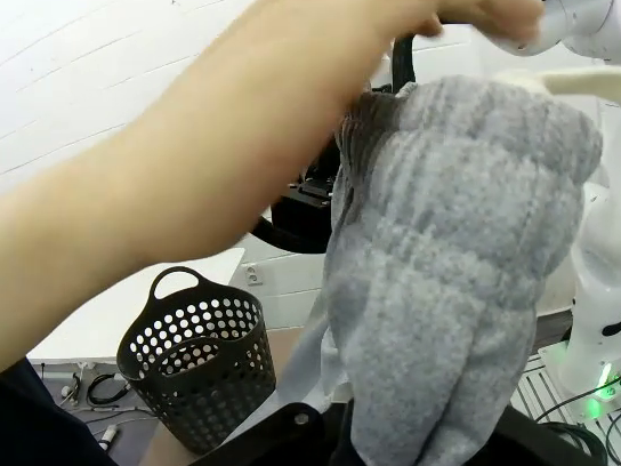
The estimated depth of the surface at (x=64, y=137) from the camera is 1663 millimeters.
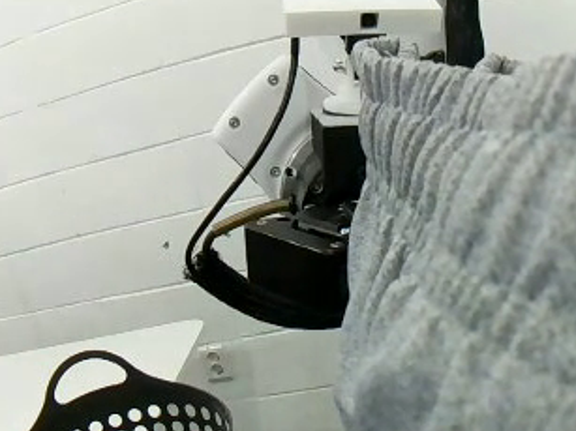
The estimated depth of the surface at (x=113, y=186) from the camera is 1720 millimeters.
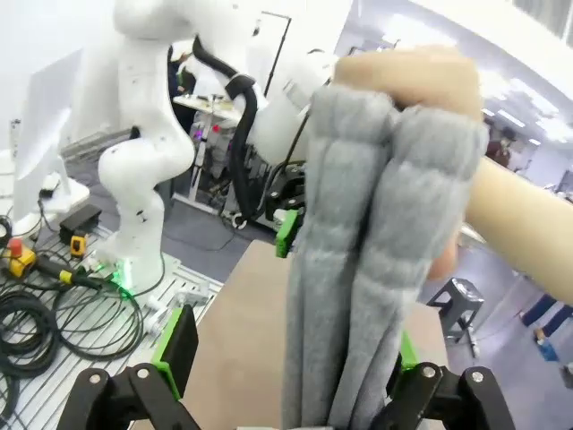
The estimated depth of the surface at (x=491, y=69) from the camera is 3783 millimeters.
